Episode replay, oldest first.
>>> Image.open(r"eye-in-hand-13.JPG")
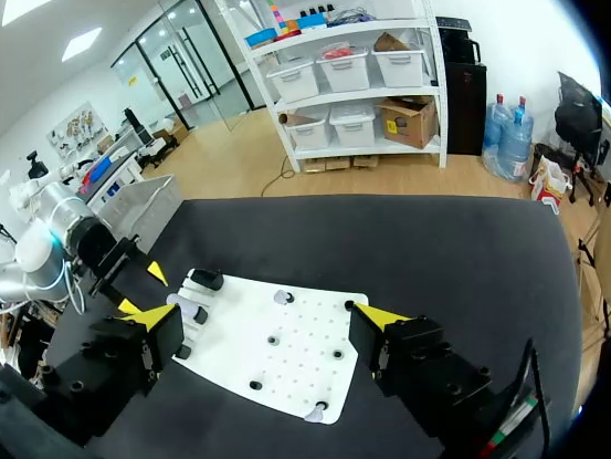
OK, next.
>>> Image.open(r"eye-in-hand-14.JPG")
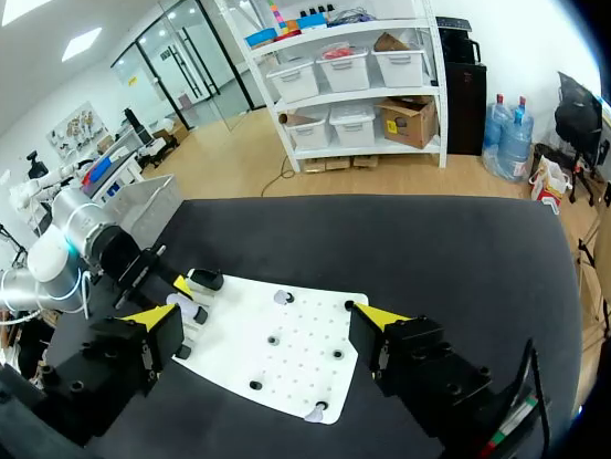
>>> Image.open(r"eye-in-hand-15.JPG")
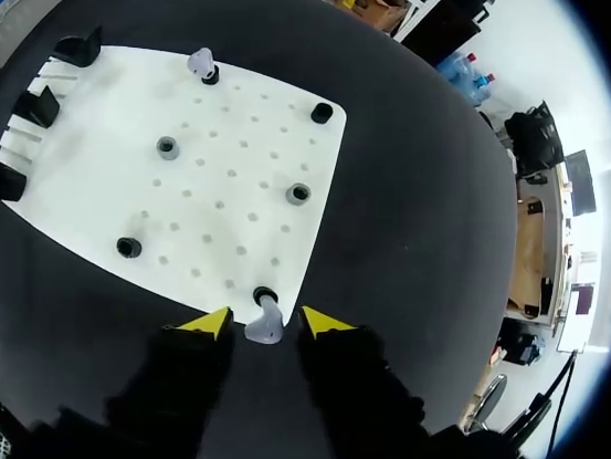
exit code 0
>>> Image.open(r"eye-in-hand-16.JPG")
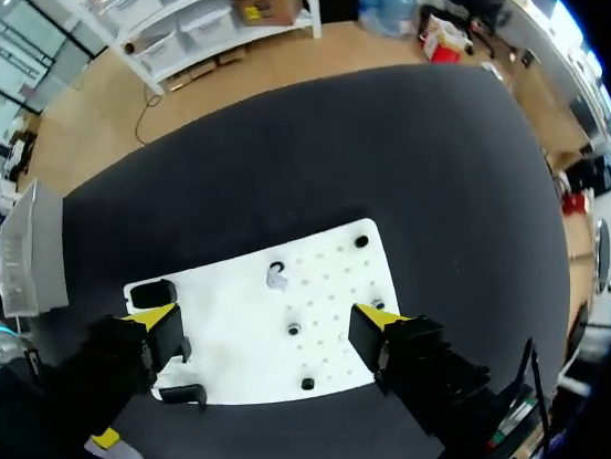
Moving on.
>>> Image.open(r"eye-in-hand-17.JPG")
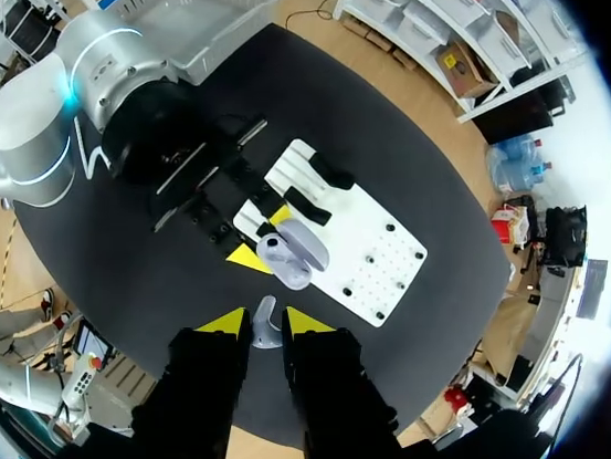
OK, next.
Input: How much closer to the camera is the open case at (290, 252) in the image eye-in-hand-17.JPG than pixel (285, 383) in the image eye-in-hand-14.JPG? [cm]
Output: 5 centimeters
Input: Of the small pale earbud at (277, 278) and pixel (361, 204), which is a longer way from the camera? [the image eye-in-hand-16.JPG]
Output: Pixel (361, 204)
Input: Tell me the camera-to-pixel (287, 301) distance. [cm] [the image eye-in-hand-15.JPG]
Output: Approx. 13 centimeters
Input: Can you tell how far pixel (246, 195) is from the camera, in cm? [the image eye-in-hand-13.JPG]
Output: Approx. 184 centimeters
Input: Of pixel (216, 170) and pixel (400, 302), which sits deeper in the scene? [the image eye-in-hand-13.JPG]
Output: Pixel (216, 170)
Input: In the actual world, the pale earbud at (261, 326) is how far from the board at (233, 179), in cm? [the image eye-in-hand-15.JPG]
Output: Approx. 8 centimeters
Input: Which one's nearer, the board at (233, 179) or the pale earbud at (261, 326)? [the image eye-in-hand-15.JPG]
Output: The pale earbud
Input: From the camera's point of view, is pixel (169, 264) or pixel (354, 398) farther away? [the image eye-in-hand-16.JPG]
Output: Pixel (169, 264)
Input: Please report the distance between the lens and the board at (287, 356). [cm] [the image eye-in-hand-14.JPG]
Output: Approx. 24 centimeters
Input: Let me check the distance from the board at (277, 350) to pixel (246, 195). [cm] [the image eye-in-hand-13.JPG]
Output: Approx. 171 centimeters
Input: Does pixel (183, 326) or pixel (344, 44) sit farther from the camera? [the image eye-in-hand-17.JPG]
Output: Pixel (344, 44)
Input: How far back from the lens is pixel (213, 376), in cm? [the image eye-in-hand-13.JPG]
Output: Approx. 24 centimeters
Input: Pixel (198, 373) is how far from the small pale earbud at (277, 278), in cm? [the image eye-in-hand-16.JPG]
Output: Approx. 15 centimeters
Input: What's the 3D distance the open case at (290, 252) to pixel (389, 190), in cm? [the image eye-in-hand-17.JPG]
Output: Approx. 26 centimeters
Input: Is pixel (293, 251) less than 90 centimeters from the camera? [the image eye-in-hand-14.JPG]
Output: Yep
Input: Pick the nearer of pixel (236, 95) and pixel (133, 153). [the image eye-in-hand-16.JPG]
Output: Pixel (133, 153)
